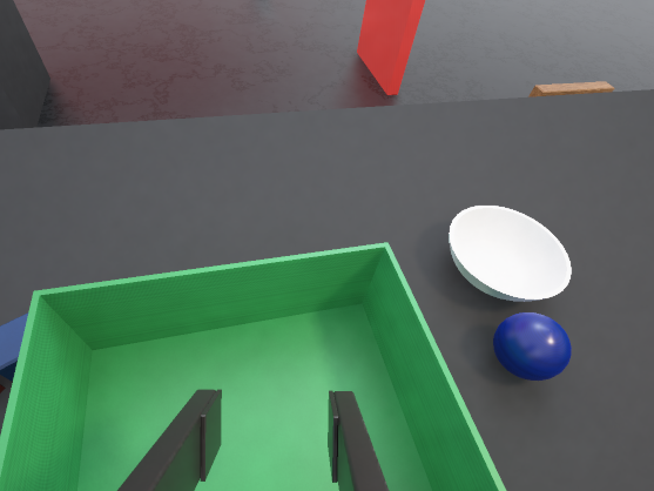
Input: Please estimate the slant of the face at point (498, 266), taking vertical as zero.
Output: 90°.
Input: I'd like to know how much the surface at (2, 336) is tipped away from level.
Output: 0°.
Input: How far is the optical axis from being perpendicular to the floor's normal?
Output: 50°.
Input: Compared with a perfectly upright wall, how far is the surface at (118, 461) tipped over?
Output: 90°.
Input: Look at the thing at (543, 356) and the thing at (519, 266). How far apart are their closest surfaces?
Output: 11 millimeters.
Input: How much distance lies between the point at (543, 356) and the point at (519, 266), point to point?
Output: 105 millimeters.
